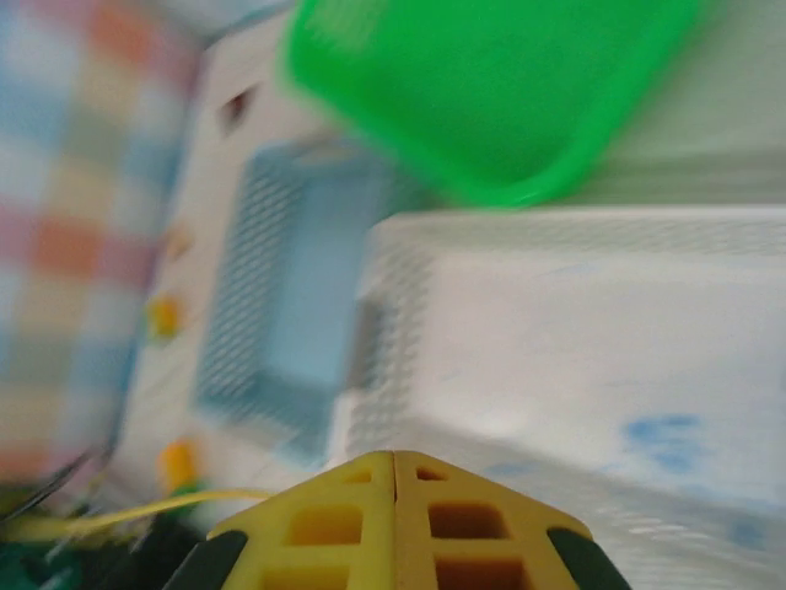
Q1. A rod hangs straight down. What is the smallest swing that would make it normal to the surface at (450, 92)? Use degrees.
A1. 1

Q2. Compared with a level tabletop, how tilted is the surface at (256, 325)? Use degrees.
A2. 84

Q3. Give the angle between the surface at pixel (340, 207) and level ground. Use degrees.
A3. 0

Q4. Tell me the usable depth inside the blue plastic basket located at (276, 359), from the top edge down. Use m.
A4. 0.082

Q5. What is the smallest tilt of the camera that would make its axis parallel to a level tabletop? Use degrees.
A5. 52

